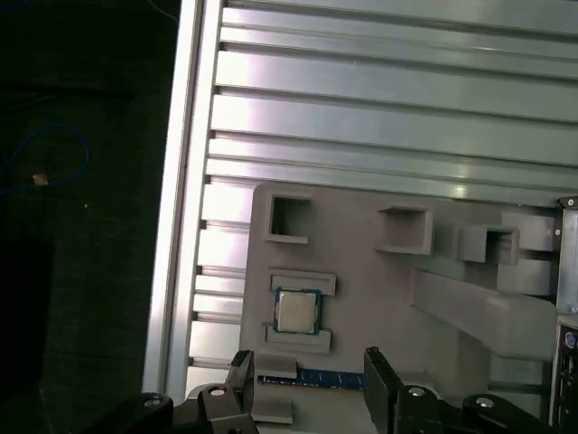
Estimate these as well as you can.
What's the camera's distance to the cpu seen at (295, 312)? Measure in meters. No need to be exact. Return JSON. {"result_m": 0.29}
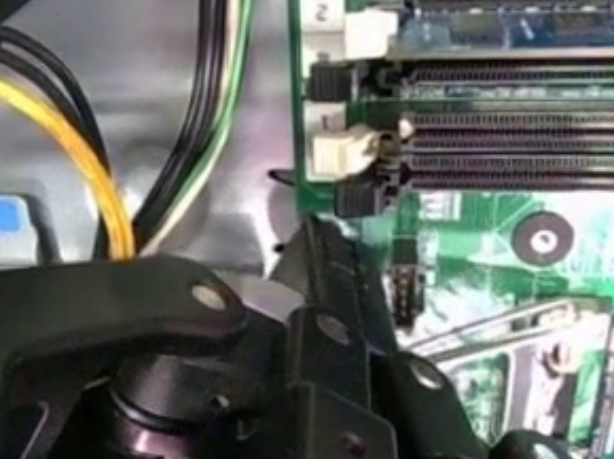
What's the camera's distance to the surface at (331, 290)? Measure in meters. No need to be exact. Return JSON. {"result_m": 0.14}
